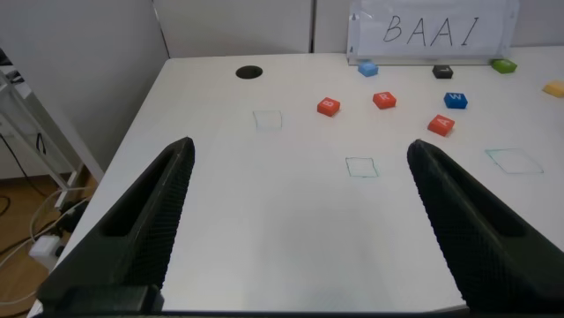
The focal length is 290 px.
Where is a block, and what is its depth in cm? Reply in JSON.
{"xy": [384, 100], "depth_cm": 50.7}
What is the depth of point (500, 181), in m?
0.39
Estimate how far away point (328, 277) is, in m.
0.30
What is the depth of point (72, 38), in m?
0.47
